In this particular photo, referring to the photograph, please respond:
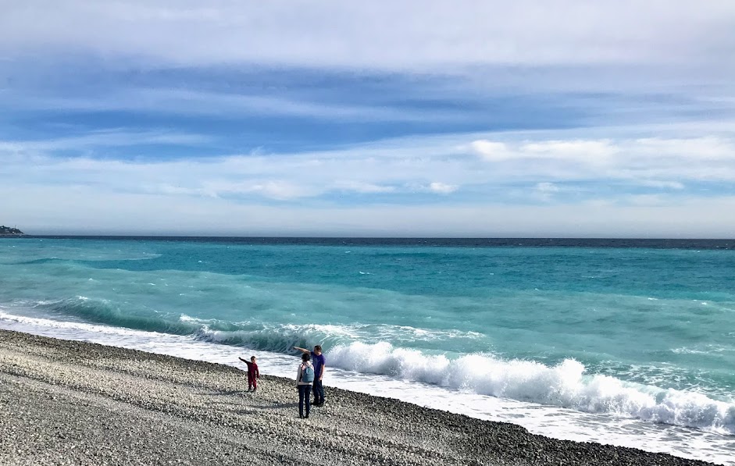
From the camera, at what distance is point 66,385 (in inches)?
569

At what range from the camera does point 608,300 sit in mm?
34951

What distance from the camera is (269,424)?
39.9 ft

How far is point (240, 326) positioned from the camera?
25118mm

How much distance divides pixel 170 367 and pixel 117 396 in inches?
155

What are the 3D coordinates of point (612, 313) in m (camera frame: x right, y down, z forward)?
(12.10, 3.97, 29.75)

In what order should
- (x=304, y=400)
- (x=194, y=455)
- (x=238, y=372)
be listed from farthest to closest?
1. (x=238, y=372)
2. (x=304, y=400)
3. (x=194, y=455)

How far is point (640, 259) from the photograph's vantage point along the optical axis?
8001 centimetres

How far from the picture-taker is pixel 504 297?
35.9 m

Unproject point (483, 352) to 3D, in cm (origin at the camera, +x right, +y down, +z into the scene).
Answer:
(394, 406, 2038)

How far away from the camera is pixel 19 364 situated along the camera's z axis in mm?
16405

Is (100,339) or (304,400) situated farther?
(100,339)

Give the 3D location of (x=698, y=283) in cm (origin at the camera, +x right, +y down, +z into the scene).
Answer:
(2524, 388, 4608)

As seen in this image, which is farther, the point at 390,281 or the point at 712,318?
the point at 390,281

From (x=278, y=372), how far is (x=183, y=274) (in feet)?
121

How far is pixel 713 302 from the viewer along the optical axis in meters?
34.6

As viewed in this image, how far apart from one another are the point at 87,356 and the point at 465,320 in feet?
52.6

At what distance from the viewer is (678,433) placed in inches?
526

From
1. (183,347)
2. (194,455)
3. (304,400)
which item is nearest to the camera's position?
(194,455)

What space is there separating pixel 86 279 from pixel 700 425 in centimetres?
4275

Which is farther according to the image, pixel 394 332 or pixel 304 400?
pixel 394 332

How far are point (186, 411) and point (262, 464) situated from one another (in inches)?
135

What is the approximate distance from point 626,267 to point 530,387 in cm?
5373
